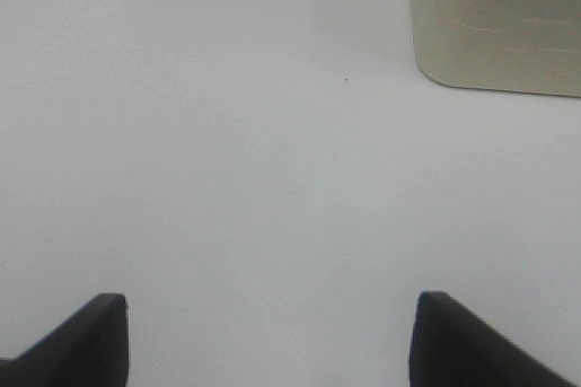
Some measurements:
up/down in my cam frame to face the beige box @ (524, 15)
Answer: up
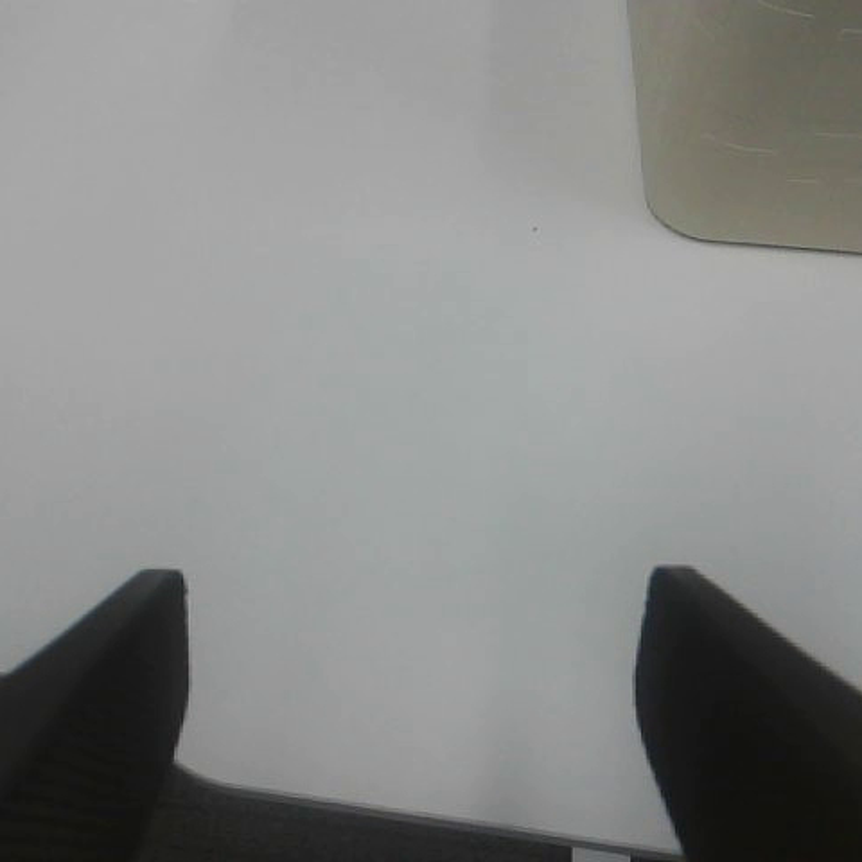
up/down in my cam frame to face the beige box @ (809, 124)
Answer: up
